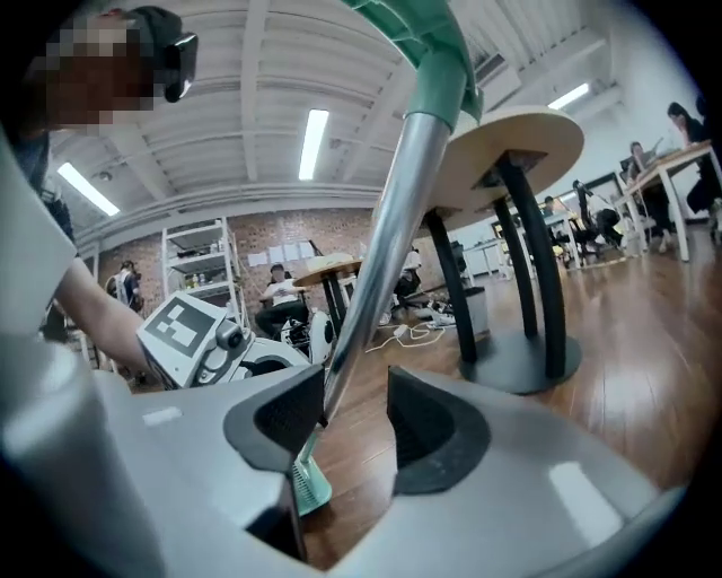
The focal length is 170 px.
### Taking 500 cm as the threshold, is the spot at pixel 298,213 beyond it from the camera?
no

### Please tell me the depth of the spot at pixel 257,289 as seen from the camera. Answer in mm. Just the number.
2480

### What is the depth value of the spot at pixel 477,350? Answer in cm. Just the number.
73.9

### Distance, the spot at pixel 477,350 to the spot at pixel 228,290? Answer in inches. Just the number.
117.8

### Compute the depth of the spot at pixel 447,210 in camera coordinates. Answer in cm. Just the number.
66.1

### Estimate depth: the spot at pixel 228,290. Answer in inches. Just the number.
87.2

